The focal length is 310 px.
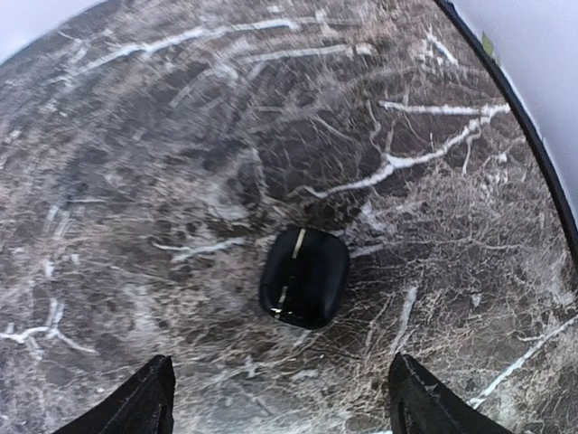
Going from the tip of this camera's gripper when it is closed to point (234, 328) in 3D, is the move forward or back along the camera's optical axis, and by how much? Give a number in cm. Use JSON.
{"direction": "forward", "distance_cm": 7.9}

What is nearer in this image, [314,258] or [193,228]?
[314,258]

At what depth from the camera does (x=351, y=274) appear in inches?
6.88

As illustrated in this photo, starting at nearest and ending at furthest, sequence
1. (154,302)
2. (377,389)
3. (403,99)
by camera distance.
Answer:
1. (377,389)
2. (154,302)
3. (403,99)

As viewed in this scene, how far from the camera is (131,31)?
0.249 meters

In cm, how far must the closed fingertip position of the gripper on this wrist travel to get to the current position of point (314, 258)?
7.4

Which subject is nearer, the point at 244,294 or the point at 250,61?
the point at 244,294

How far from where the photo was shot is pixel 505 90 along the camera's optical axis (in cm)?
20.5

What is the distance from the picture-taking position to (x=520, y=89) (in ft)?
0.694

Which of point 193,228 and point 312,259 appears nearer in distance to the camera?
point 312,259

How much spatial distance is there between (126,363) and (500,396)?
0.248 metres

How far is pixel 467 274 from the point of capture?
6.61 inches

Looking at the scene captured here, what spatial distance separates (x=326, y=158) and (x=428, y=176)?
0.226 ft

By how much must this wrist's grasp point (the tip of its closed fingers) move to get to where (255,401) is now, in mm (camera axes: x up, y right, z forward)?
(-56, -15, 66)

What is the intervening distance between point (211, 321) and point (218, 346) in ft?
0.052

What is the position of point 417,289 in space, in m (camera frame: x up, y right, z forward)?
(-0.043, 0.082, 0.169)

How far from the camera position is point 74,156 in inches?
8.44

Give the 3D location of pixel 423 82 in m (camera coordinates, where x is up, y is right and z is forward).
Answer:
(0.104, 0.110, 0.205)

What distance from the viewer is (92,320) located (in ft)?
0.587

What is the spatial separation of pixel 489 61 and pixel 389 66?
11.4 centimetres

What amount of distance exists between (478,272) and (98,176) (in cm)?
27.5

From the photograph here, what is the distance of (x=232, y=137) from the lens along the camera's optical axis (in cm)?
20.4

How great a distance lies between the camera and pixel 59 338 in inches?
6.96

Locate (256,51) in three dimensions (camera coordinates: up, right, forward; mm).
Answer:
(133, -20, 224)

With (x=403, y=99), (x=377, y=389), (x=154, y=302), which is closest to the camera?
(x=377, y=389)

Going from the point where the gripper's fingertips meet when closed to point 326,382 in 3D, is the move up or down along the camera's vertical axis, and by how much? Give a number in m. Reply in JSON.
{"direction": "down", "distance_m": 0.042}

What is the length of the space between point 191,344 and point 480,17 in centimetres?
39.5
